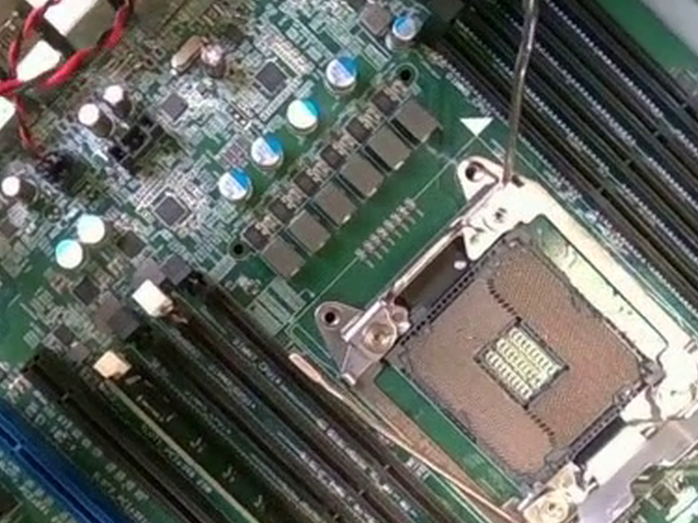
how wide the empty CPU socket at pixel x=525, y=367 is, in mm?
58 millimeters
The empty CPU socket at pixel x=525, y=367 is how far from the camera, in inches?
8 inches
